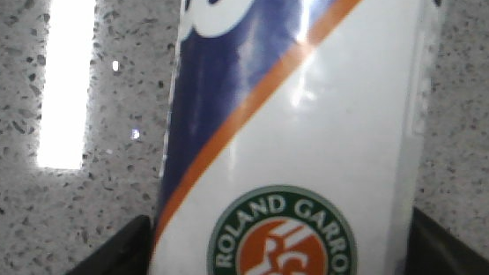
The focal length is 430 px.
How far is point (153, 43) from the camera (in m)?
0.150
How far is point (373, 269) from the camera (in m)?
0.081
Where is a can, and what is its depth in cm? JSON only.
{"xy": [286, 100], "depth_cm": 7.7}
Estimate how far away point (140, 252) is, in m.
0.094
